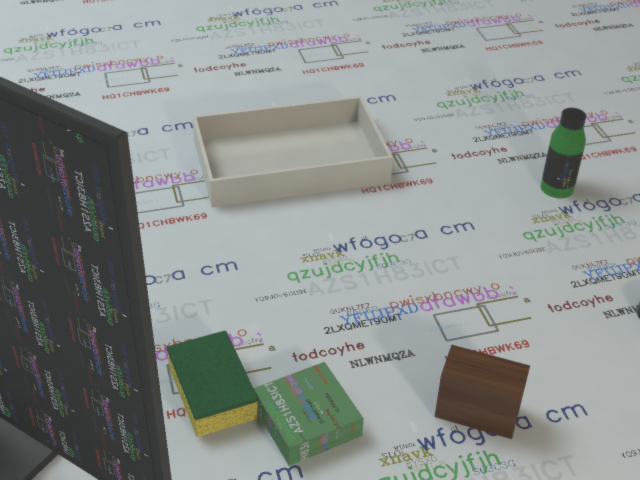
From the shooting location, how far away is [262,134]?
1.335 meters

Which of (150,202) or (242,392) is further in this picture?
(150,202)

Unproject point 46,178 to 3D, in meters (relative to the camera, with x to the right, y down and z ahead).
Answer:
(-0.162, -0.036, 0.580)

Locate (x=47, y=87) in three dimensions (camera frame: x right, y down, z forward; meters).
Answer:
(-0.395, -0.221, 1.416)

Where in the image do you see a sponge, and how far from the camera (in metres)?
[212,383], 0.961 metres

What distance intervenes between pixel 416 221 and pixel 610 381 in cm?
31.4

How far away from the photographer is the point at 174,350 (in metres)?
0.993

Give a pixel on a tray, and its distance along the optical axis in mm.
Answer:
(289,148), 1312 mm

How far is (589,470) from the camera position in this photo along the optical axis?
933mm

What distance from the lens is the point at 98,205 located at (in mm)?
564

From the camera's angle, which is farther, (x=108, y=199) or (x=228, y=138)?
(x=228, y=138)

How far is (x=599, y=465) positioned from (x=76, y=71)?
937mm

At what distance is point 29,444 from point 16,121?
1.510 ft

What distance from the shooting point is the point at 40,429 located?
798 mm

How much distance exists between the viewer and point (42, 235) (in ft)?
2.035

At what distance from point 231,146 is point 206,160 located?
9.5 centimetres

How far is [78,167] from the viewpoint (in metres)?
0.554

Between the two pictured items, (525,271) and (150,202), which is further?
(150,202)

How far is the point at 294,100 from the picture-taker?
1.406 m
